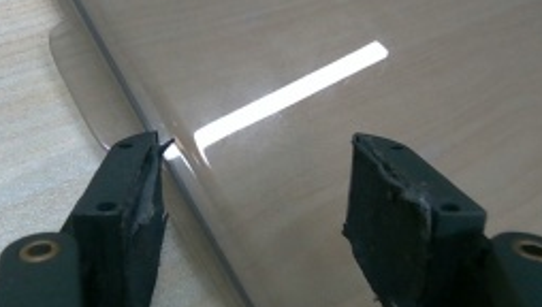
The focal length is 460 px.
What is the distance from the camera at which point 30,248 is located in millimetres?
62

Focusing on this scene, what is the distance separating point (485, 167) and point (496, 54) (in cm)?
6.3

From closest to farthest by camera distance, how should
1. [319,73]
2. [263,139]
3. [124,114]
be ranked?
[124,114] < [263,139] < [319,73]

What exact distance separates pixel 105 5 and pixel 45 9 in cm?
1.7

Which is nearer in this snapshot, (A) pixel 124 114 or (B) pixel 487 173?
(A) pixel 124 114

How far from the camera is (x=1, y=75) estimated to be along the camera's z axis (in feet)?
0.356

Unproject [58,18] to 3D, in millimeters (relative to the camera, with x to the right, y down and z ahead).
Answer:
(-60, -38, 122)

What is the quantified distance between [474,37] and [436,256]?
0.163 metres

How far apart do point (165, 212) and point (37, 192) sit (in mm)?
32

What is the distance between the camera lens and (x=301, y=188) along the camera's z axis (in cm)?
12.1

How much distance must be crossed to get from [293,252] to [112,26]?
0.081 meters

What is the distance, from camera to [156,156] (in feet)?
0.295

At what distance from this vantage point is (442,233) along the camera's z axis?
7.1 cm

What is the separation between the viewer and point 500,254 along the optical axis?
6.7cm

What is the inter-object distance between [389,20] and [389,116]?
1.91 inches

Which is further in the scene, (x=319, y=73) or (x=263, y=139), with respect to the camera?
(x=319, y=73)

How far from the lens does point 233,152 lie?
0.119 m

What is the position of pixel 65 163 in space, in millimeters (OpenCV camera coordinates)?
(-50, 2, 106)

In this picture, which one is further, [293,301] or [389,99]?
[389,99]

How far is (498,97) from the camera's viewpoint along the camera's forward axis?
7.66 inches

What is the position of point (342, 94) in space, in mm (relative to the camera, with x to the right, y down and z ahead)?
(24, -20, 160)

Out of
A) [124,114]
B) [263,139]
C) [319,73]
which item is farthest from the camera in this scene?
[319,73]

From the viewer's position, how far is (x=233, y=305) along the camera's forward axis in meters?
0.111
